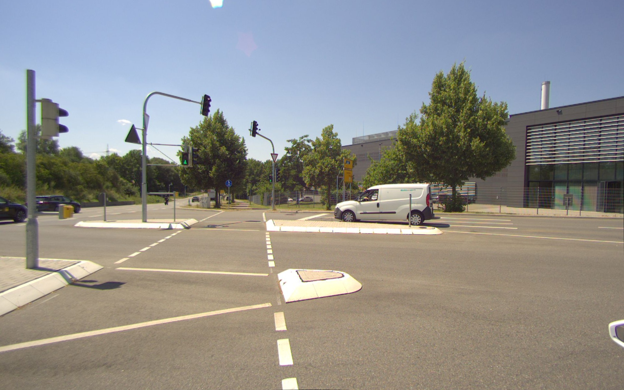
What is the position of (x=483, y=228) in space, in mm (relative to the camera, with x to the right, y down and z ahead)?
(6632, 1177, 12532)

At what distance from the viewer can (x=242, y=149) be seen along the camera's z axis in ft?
134

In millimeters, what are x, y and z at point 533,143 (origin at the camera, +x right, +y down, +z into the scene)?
(27313, -6423, 39909)

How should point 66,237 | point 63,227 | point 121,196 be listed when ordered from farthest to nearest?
point 121,196
point 63,227
point 66,237

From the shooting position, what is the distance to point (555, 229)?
1215 centimetres

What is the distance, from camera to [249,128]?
72.9 feet

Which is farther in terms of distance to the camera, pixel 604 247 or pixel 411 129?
pixel 411 129

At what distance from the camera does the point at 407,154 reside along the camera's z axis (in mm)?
22501

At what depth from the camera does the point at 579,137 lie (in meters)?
36.5

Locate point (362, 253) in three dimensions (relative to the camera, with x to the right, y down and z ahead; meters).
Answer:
(1.16, 1.30, 7.70)

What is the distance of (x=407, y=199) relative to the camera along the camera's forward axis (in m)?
12.5

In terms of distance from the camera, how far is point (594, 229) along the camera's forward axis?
11934 millimetres

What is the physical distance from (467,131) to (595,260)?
1454 cm

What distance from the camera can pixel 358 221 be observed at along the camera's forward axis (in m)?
13.6

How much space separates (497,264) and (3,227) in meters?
16.6

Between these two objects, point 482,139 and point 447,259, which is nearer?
point 447,259

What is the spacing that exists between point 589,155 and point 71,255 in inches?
1926

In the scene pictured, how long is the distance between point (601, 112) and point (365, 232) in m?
38.2

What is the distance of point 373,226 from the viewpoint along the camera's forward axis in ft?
39.3

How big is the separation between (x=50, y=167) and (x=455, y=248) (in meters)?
58.5

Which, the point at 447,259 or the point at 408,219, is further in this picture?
the point at 408,219

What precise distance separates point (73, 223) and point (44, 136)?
1011 cm

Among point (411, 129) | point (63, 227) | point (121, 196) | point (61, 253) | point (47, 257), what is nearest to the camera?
point (47, 257)
